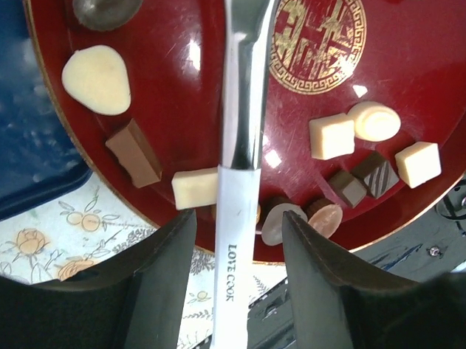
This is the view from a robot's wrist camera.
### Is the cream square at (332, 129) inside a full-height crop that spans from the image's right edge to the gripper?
yes

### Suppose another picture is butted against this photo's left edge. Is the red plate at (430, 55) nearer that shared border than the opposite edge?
no

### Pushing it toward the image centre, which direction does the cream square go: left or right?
left

